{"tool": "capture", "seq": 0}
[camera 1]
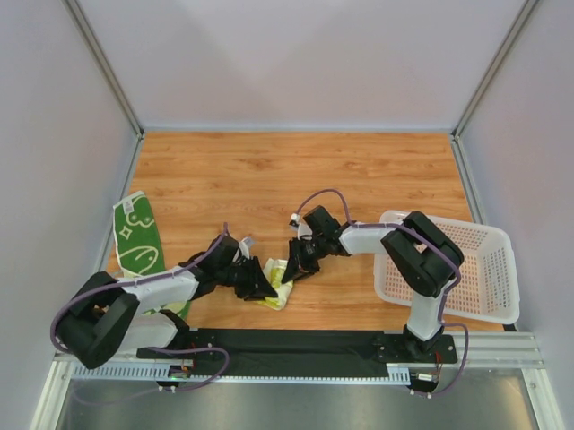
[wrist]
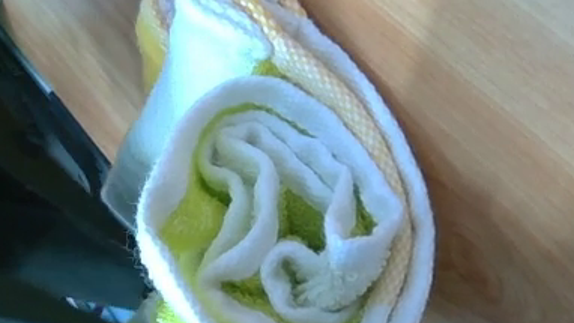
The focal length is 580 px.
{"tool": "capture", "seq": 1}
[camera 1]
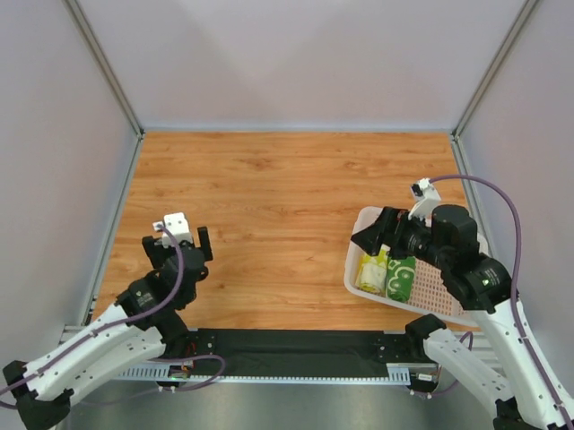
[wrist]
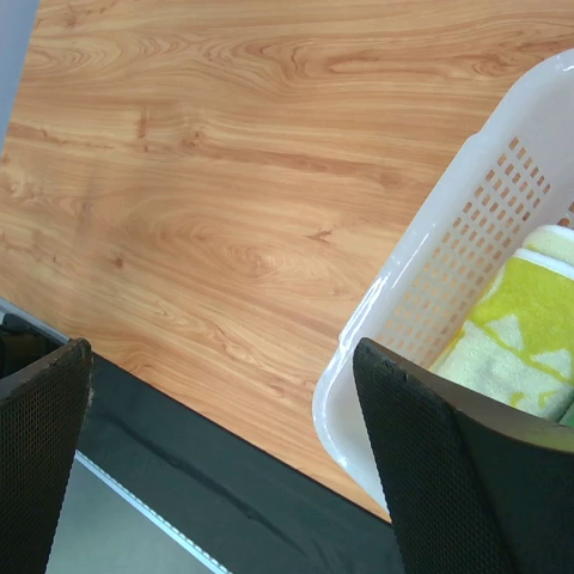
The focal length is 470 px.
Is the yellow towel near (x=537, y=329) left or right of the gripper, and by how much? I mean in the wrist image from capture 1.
Right 17.6 cm

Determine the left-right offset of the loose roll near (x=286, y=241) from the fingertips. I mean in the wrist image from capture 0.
Left 0.6 cm

